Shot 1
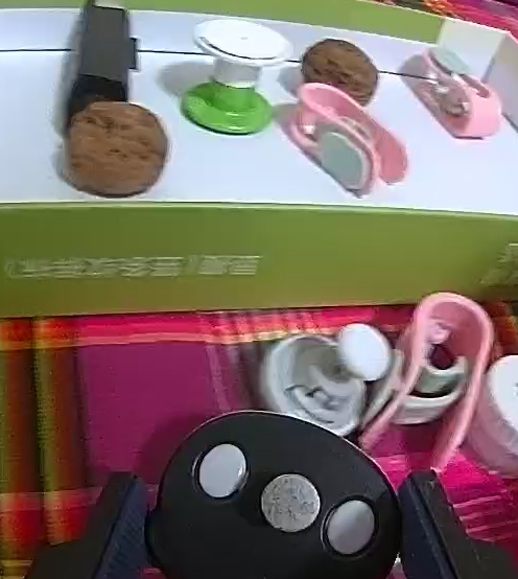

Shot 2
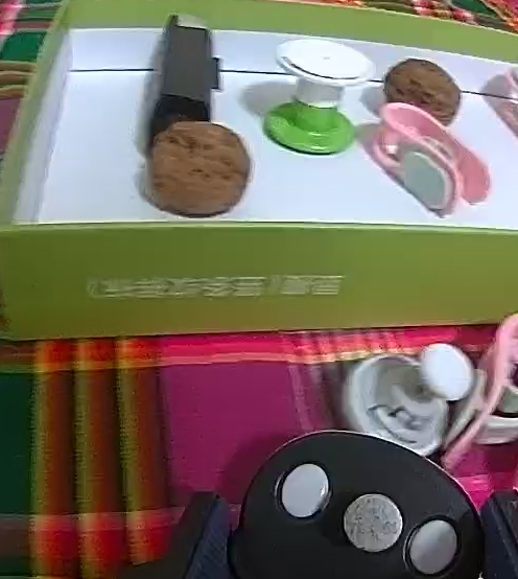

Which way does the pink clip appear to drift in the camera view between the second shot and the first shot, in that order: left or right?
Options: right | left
left
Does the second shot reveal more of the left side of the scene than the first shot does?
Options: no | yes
yes
